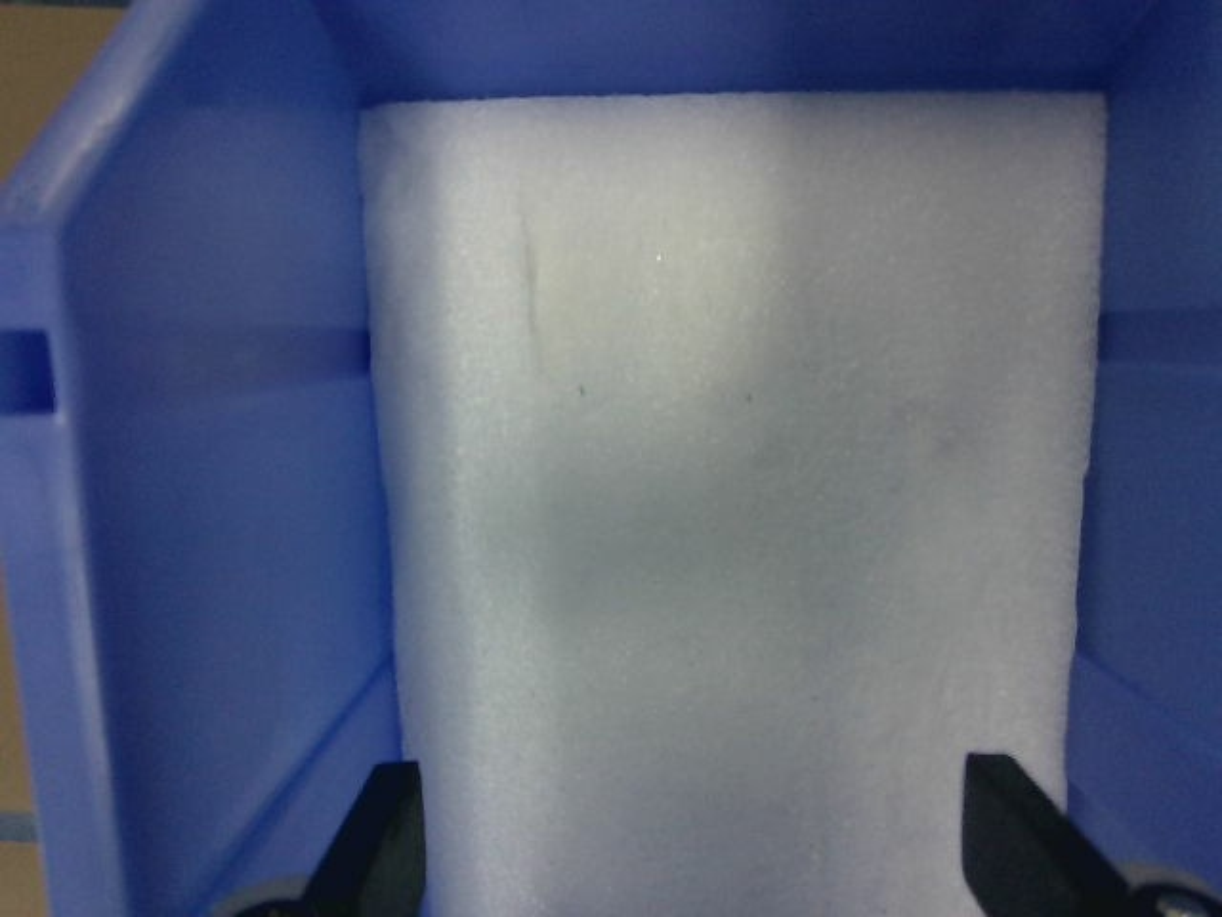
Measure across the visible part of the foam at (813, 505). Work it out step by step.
Real span: about 17.0 cm
Edge pixels: (390, 505), (1079, 505)
Span in the image = 1079 - 390 = 689 px
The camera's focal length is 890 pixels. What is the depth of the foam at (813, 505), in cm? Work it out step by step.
Depth = focal length * real span / span in the image = 890 * 17.0 / 689 = 22.0 cm
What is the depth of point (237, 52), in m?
0.154
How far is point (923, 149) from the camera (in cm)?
20.9
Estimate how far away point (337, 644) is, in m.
0.195
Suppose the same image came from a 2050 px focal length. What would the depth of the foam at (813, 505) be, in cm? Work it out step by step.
Depth = focal length * real span / span in the image = 2050 * 17.0 / 689 = 50.6 cm
